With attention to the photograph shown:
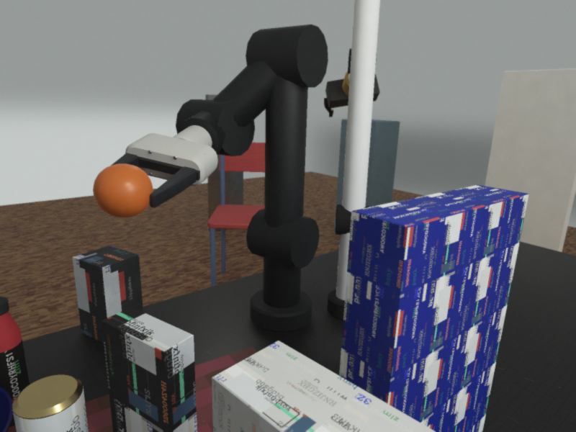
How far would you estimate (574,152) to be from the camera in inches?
54.62

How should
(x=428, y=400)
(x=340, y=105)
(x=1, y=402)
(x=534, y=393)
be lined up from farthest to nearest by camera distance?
(x=340, y=105) → (x=534, y=393) → (x=1, y=402) → (x=428, y=400)

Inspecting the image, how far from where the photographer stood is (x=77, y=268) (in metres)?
0.64

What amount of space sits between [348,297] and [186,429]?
220 mm

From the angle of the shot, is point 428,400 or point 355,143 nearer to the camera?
point 428,400

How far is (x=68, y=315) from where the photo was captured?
206.4cm

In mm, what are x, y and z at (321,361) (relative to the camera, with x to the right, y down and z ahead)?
(52, 224, 622)

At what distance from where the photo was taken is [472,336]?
40.7cm

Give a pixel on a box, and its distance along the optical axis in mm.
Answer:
[106,286], 615 mm

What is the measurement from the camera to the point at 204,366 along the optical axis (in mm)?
601

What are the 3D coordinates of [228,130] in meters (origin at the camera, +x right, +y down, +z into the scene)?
(-0.092, -0.132, 0.624)

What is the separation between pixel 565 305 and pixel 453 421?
561mm

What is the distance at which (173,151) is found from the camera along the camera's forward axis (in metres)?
0.51

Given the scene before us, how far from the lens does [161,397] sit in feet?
1.24

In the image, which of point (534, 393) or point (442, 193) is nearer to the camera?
point (442, 193)

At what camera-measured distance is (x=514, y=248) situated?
0.42 meters

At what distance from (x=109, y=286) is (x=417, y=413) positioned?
0.47 metres

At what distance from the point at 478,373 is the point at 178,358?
320 millimetres
